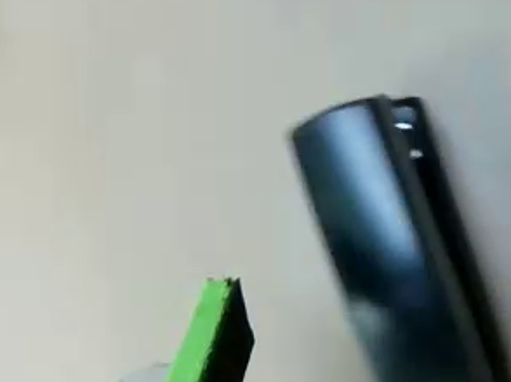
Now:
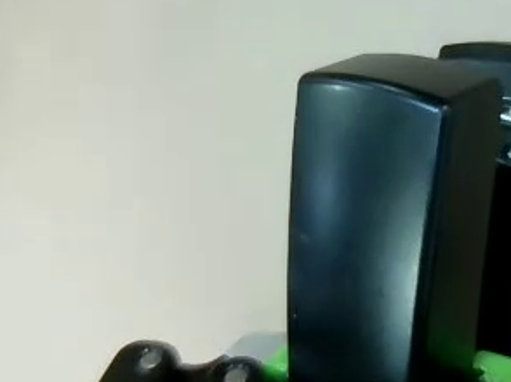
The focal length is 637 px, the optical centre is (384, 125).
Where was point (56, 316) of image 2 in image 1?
out of view
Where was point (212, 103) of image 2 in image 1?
[114, 223]
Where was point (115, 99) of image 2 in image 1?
[36, 196]
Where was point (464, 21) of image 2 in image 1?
hidden
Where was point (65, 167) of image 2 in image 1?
out of view
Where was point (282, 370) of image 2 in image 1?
on the gripper
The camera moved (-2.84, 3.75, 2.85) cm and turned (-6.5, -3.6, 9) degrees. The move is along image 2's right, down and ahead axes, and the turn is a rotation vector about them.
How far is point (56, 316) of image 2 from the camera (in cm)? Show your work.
Match in image 1: out of view, so can't triangulate
Depth by eye ≈ 27.6 cm
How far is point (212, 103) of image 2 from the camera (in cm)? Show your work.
Match in image 1: (114, 223)
Lens distortion: too large to triangulate
Depth by eye ≈ 23.6 cm
